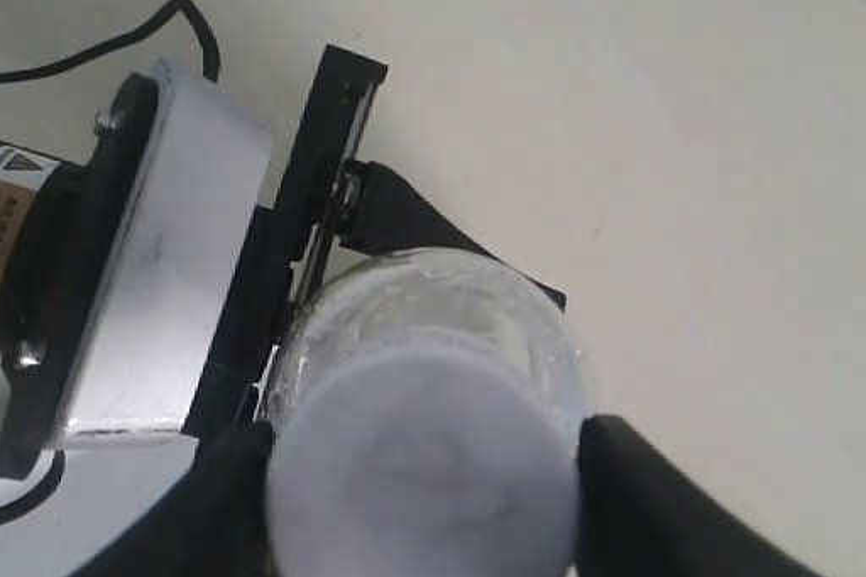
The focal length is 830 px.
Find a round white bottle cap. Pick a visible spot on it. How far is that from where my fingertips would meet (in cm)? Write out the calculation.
Where the fingertips would meet: pixel (428, 480), depth ≈ 12.0 cm
Round white bottle cap: pixel (420, 527), depth ≈ 10.4 cm
Ahead = object depth − fingertip depth = 10.4 − 12.0 = -1.6 cm
Right of the fingertips ≈ -0.1 cm
Down from the fingertips ≈ 0.1 cm
Straight-line distance = √(ahead² + right² + down²) = √((-1.6)² + (-0.1)² + 0.1²) = 1.6 cm
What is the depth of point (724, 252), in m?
0.356
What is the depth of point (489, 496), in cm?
10.4
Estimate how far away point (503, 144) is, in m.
0.360
